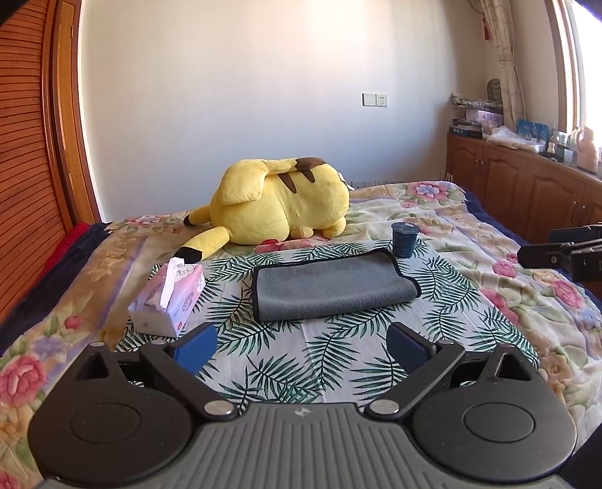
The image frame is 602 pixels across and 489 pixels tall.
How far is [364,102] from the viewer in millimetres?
1552

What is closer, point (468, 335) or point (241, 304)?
point (468, 335)

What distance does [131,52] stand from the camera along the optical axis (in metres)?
1.127

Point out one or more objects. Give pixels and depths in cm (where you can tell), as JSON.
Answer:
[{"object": "wooden wardrobe", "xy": [26, 150]}, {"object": "palm-leaf cloth", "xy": [331, 357], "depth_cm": 38.1}, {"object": "grey towel", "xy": [331, 287], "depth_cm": 51.6}, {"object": "dark blue cup", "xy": [403, 239], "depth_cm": 59.9}, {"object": "yellow plush toy", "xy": [278, 205], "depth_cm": 72.8}, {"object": "pink tissue box", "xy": [169, 297], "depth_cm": 41.1}]

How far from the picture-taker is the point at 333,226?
0.792 meters

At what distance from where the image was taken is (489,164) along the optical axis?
4.446 feet

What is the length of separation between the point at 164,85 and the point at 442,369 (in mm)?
1881

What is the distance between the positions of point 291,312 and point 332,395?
0.528 feet

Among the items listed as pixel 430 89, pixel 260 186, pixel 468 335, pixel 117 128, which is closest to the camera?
pixel 468 335

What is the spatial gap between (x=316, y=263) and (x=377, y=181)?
1.417 meters

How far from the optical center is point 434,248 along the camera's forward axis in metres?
0.699

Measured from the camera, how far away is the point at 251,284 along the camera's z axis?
557 mm

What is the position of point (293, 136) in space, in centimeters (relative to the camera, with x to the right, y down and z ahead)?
(-6.4, -76.7, 161.3)

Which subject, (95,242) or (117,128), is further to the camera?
(117,128)

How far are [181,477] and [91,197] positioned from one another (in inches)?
80.62

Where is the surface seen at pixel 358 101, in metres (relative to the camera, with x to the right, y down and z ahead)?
(0.344, -1.010, 1.545)

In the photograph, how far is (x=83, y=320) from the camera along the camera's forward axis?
0.439 metres

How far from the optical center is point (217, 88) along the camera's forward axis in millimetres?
1391
